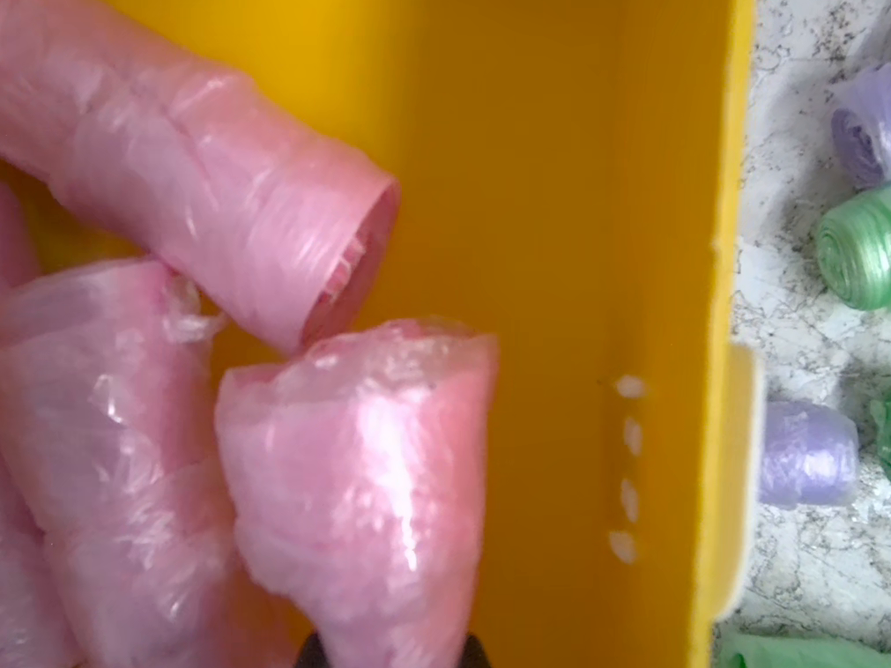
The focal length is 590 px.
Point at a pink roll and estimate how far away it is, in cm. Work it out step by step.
Position in the image: (153, 137)
Edges: (78, 217), (187, 51)
Size in pixels = sqrt((187 - 78)^2 + (217 - 51)^2) = 199 px
Physical size: about 3.7 cm
Depth = focal length * physical size / size in pixels = 590 * 3.7 / 199 = 11.0 cm
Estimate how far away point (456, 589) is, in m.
0.079
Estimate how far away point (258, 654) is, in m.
0.107
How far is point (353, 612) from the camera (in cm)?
7.7
